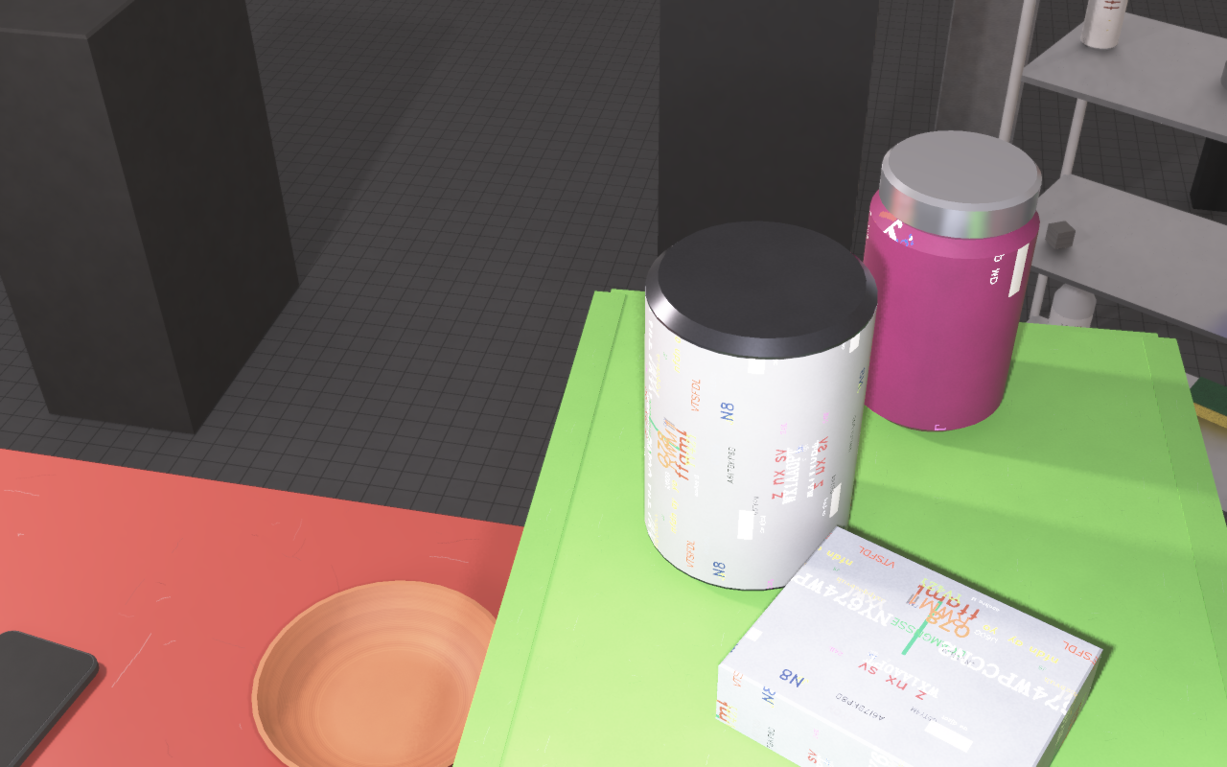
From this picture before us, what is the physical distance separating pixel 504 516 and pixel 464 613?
4.195 ft

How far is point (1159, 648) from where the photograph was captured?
1.486 feet

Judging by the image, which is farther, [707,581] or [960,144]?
[960,144]

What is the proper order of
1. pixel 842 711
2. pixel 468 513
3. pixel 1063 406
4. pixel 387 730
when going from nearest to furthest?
pixel 842 711
pixel 1063 406
pixel 387 730
pixel 468 513

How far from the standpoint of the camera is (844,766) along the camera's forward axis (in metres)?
0.40

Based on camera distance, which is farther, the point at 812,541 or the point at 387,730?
the point at 387,730

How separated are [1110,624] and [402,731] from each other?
450 mm

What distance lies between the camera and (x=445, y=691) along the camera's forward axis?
80.5 centimetres

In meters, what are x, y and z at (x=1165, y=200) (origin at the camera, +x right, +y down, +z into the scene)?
(1.136, -0.376, 2.802)

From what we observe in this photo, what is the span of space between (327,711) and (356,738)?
0.090 ft

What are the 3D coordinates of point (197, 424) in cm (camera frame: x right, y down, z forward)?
(-69.2, 6.8, 226.6)

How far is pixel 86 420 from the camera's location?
229.5 centimetres

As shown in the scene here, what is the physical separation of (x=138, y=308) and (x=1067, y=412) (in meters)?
1.81

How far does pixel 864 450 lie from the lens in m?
0.53

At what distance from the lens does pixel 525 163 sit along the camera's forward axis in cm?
295.5

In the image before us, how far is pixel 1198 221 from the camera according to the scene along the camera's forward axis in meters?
2.17

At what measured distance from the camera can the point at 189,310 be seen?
2.19 meters
